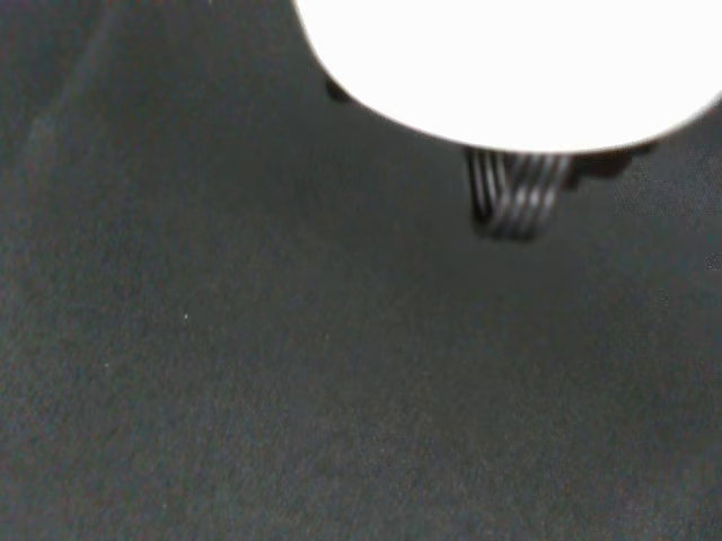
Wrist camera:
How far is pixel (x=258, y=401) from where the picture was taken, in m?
Roughly 0.206 m from the viewpoint.
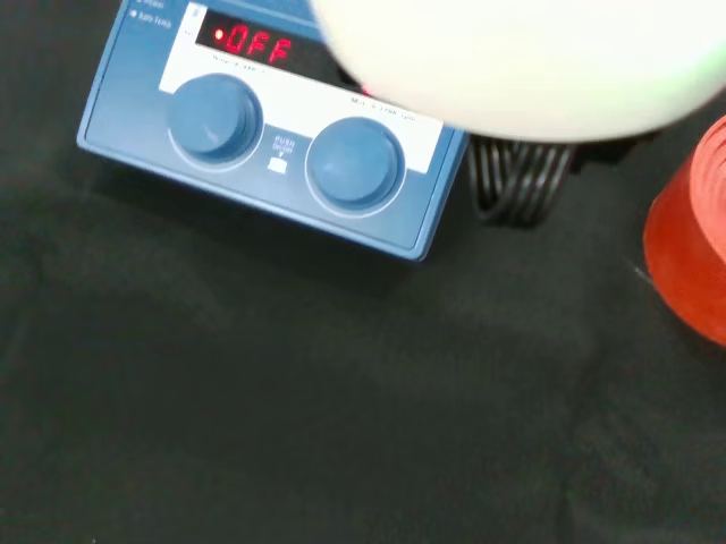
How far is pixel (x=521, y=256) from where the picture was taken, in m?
Roughly 0.308 m from the viewpoint.
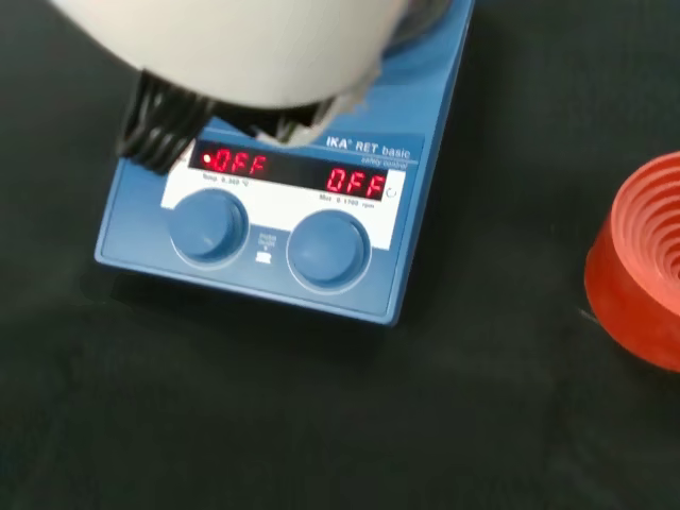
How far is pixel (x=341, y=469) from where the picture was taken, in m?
Roughly 0.300 m from the viewpoint.
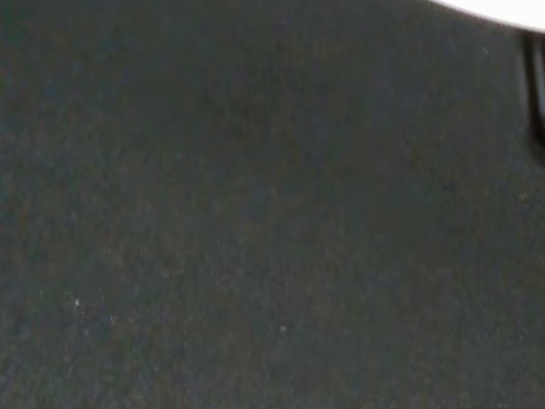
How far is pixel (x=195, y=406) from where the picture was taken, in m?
Roughly 0.211 m from the viewpoint.
